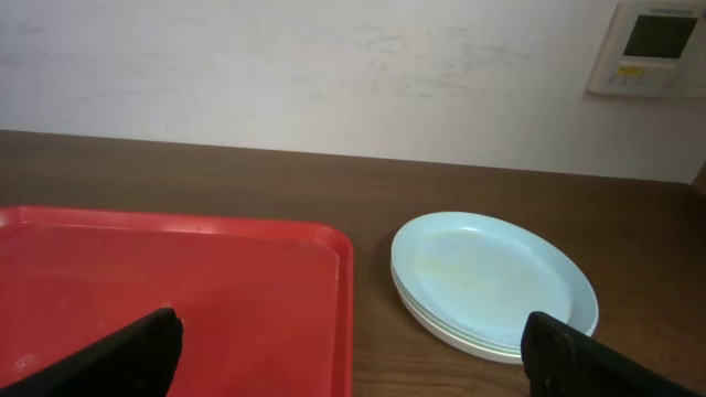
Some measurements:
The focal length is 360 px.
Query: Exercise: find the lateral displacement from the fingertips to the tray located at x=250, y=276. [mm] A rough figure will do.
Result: The lateral move that lines the hand up with the tray is 97 mm to the left.
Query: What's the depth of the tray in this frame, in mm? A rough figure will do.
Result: The distance from the camera to the tray comes out to 347 mm.
